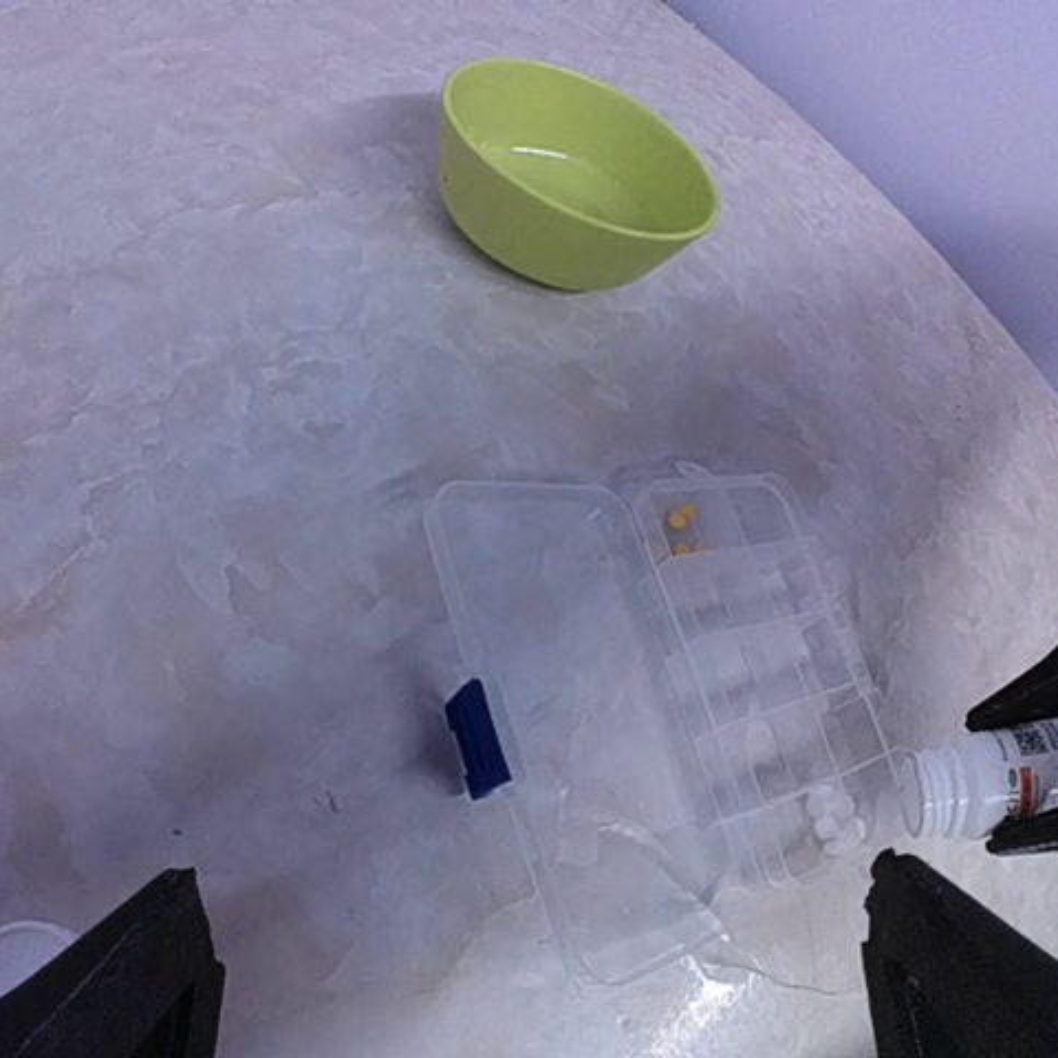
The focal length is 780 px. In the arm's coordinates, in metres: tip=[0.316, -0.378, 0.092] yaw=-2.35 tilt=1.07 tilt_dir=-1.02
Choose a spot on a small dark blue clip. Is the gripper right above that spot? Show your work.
Small dark blue clip: pixel (486, 765)
Where the gripper would land: (396, 938)
Error right in the picture ≈ 0.017 m
Error up in the picture ≈ 0.039 m
Picture right, in the arm's axes = (cos(yaw), sin(yaw)) = (cos(-2.35), sin(-2.35)) = (-0.703, -0.711)
Picture up, in the arm's axes = (-sin(yaw), cos(yaw)) = (0.711, -0.703)
Move = error right × picture right + error up × picture up = 0.017 × (-0.703, -0.711) + 0.039 × (0.711, -0.703) = (0.016, -0.040) m
Goal = tip + move = (0.316, -0.378) + (0.016, -0.040) = (0.332, -0.418) m
Distance to move = √(0.016² + (-0.040)²) = 0.043 m
Lined up (within 0.02 m)? 0.043 ≥ 0.02, so no
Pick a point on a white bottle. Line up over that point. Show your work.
White bottle: pixel (1015, 772)
Where the gripper would land: (396, 938)
Error right in the picture ≈ 0.156 m
Error up in the picture ≈ 0.029 m
Picture right, in the arm's axes = (cos(yaw), sin(yaw)) = (cos(-2.35), sin(-2.35)) = (-0.703, -0.711)
Picture up, in the arm's axes = (-sin(yaw), cos(yaw)) = (0.711, -0.703)
Move = error right × picture right + error up × picture up = 0.156 × (-0.703, -0.711) + 0.029 × (0.711, -0.703) = (-0.089, -0.131) m
Goal = tip + move = (0.316, -0.378) + (-0.089, -0.131) = (0.227, -0.509) m
Distance to move = √((-0.089)² + (-0.131)²) = 0.158 m
Lined up to begin with (within 0.02 m)? 0.158 ≥ 0.02, so no
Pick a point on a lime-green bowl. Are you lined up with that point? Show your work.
Lime-green bowl: pixel (519, 131)
Where the gripper would land: (396, 938)
Error right in the picture ≈ 0.022 m
Error up in the picture ≈ 0.295 m
Picture right, in the arm's axes = (cos(yaw), sin(yaw)) = (cos(-2.35), sin(-2.35)) = (-0.703, -0.711)
Picture up, in the arm's axes = (-sin(yaw), cos(yaw)) = (0.711, -0.703)
Move = error right × picture right + error up × picture up = 0.022 × (-0.703, -0.711) + 0.295 × (0.711, -0.703) = (0.194, -0.223) m
Goal = tip + move = (0.316, -0.378) + (0.194, -0.223) = (0.510, -0.601) m
Distance to move = √(0.194² + (-0.223)²) = 0.296 m
Lined up (within 0.02 m)? 0.296 ≥ 0.02, so no
